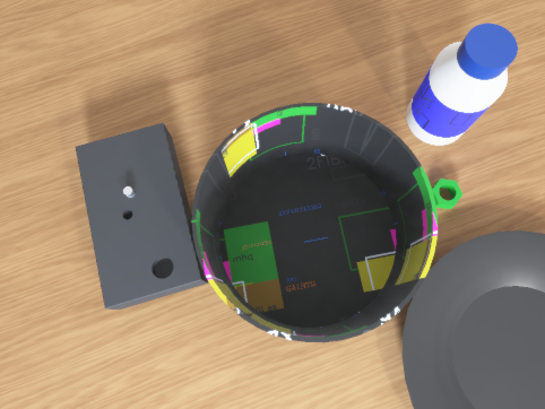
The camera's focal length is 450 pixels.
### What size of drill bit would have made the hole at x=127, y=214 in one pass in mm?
7 millimetres

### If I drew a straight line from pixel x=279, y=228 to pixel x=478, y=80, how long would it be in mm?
160 millimetres

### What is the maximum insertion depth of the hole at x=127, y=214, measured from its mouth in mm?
8 millimetres

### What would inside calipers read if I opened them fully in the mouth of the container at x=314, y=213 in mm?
133 millimetres

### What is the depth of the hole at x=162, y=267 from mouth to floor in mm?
8 millimetres

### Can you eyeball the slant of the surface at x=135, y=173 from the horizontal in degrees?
0 deg

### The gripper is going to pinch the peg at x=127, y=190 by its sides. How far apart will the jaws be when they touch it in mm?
6 millimetres

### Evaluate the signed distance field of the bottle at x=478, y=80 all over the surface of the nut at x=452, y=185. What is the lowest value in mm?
30 millimetres

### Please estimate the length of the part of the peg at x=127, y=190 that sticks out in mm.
7 millimetres

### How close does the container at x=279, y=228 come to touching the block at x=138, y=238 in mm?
10 millimetres

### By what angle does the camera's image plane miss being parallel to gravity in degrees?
76 deg

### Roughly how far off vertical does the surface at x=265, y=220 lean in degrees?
90 deg

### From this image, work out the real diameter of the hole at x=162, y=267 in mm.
14 millimetres

